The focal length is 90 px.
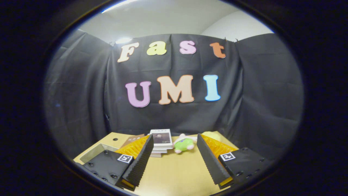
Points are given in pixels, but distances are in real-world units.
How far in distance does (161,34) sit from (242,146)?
1884 millimetres

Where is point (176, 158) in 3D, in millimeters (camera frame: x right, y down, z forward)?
(6, 419, 461)

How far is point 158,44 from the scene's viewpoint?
0.846m

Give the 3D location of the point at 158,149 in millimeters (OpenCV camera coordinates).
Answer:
(-107, 338, 473)

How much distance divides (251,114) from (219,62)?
2.562 feet

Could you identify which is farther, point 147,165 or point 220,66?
point 220,66

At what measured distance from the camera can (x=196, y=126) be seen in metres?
0.880

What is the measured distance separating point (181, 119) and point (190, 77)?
500mm

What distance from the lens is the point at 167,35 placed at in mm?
838

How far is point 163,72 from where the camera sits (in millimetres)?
866

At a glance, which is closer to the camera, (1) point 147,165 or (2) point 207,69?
(1) point 147,165

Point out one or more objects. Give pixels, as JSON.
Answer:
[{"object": "light wooden table", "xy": [174, 171]}, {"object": "pale grey box-like container", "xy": [96, 153]}]

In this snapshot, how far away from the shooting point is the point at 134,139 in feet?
1.977

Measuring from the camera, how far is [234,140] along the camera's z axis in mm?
852

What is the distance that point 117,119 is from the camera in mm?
889

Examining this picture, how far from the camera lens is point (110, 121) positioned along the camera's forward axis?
86.6 cm

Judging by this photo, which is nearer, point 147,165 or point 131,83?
point 147,165

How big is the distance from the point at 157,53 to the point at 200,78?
23.01 inches
